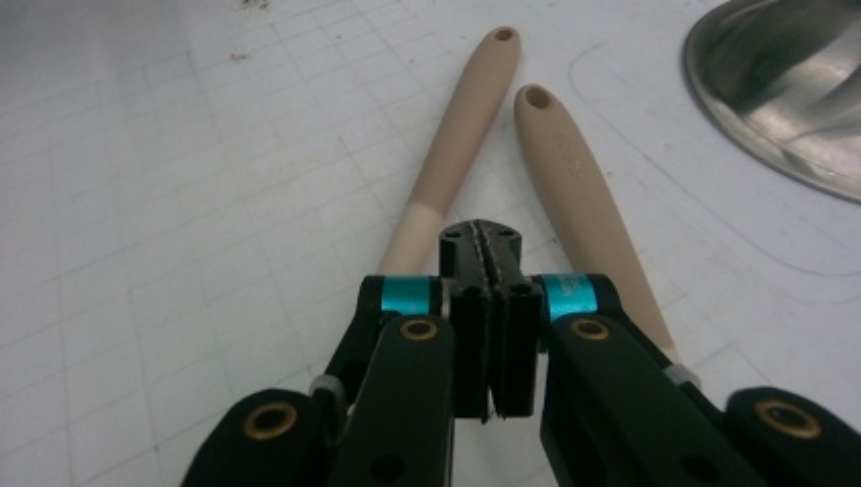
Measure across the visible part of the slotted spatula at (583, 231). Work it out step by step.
True size ~ 2.0 cm
Edges: (563, 242), (619, 215)
Apparent size = sqrt((619 - 563)**2 + (242 - 215)**2) = 62 px
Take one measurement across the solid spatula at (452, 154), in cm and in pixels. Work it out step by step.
True size ~ 1.8 cm
Edges: (430, 144), (473, 164)
Apparent size = sqrt((473 - 430)**2 + (164 - 144)**2) = 47 px
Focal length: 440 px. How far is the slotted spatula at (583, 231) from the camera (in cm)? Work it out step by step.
Distance = focal length * true size / apparent size = 440 * 2.0 / 62 = 14.2 cm
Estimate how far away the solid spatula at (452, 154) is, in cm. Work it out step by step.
Distance = focal length * true size / apparent size = 440 * 1.8 / 47 = 16.9 cm
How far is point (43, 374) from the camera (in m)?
0.143
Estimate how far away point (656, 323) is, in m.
0.122
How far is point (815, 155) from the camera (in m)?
0.165
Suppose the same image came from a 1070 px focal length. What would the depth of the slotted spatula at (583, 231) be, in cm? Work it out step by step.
Distance = focal length * true size / apparent size = 1070 * 2.0 / 62 = 34.5 cm
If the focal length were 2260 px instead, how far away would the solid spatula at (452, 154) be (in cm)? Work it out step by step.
Distance = focal length * true size / apparent size = 2260 * 1.8 / 47 = 86.6 cm
